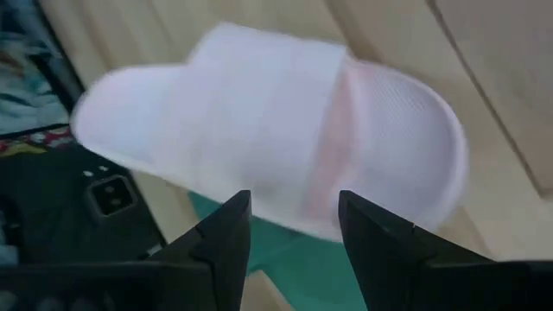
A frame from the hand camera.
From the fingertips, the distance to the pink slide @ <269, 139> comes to 3 cm.
